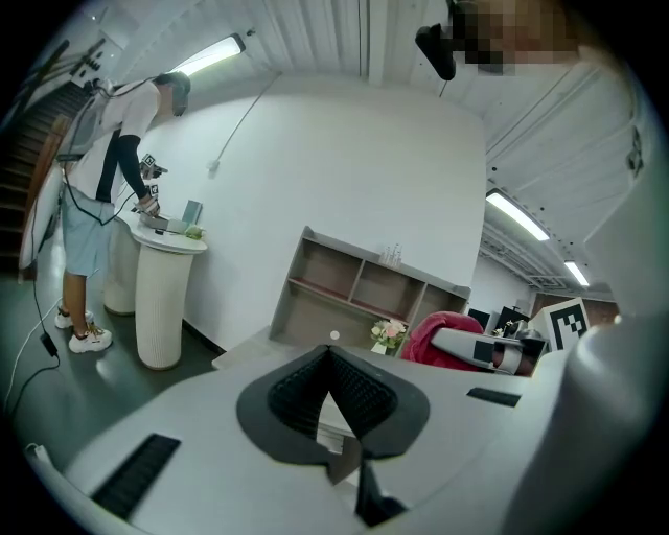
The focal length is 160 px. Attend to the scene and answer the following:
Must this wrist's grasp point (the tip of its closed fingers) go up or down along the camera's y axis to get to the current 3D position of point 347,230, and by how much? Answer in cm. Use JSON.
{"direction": "up", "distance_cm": 25.4}

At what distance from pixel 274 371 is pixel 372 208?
2.956ft

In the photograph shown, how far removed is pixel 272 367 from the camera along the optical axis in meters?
0.072

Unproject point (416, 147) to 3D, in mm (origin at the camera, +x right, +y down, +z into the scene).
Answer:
(556, -795, 831)

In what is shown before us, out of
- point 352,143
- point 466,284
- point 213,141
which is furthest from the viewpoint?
point 213,141

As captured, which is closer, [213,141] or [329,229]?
[329,229]

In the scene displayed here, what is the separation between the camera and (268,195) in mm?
905

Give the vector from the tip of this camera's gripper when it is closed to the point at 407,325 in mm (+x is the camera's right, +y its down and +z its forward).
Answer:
(343, 227, 573)

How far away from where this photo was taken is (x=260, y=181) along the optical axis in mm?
913

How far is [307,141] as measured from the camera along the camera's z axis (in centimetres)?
89.7

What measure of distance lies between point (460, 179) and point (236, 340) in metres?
1.845

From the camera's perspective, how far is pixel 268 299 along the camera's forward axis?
89.1cm

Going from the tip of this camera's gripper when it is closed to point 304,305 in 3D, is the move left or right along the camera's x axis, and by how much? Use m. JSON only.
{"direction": "left", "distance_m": 0.168}

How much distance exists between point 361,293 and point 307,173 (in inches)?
30.79

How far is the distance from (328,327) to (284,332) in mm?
264

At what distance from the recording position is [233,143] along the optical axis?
952 mm

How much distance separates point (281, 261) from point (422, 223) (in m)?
0.844

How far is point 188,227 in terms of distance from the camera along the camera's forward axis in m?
0.815

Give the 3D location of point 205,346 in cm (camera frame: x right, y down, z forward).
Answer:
(-98.5, 61.7, 94.1)

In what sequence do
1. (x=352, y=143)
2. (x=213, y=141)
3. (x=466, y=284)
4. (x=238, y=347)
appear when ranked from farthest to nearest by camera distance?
1. (x=213, y=141)
2. (x=352, y=143)
3. (x=466, y=284)
4. (x=238, y=347)

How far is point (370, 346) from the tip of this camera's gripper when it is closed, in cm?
83.6

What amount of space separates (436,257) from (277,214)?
3.160ft

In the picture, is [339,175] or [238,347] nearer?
[238,347]

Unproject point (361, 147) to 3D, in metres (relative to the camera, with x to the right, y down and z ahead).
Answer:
(0.180, -0.766, 0.865)

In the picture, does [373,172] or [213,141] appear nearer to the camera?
[373,172]

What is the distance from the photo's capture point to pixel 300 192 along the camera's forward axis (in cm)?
88.6

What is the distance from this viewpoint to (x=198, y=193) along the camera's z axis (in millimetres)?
964
